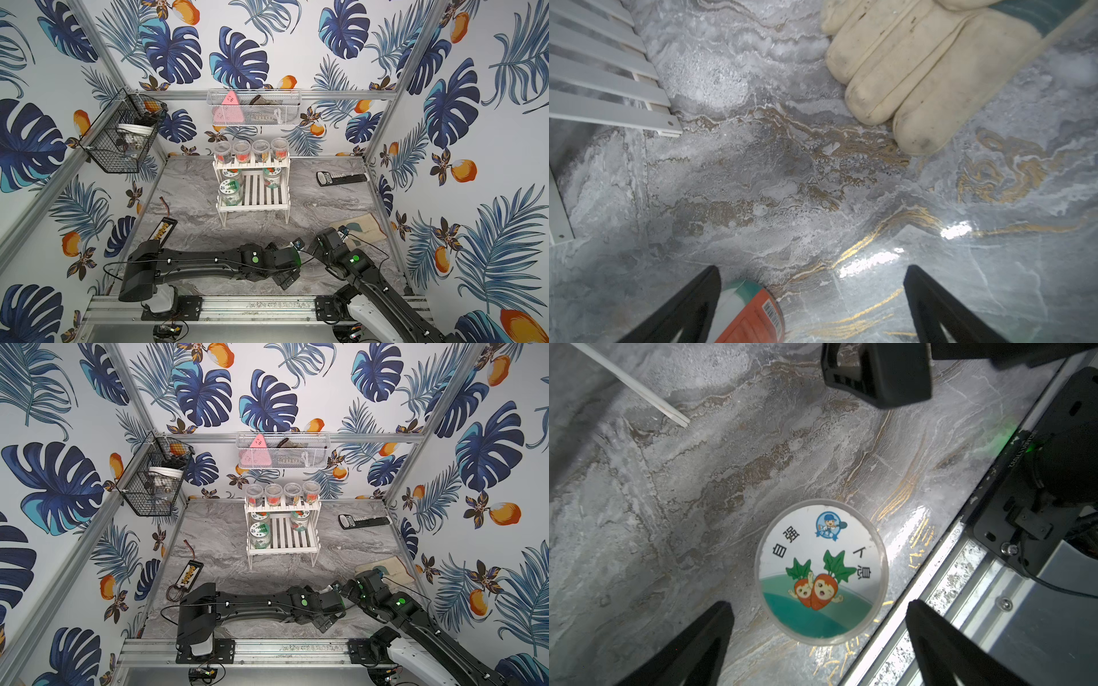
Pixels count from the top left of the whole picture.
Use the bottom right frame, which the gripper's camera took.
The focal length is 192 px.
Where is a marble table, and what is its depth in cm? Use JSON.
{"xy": [668, 492], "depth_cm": 21.7}
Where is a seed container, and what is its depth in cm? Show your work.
Position in the image: (821, 572)
Opposite edges: (760, 541), (882, 602)
Apparent size = sqrt((882 - 760)**2 + (602 - 541)**2) = 136 px
Real size ~ 8.2 cm
Distance from the camera = focal length * real size / apparent size = 192 * 8.2 / 136 = 11.6 cm
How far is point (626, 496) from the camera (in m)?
0.220
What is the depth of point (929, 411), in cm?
20.5
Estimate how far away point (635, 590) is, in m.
0.212
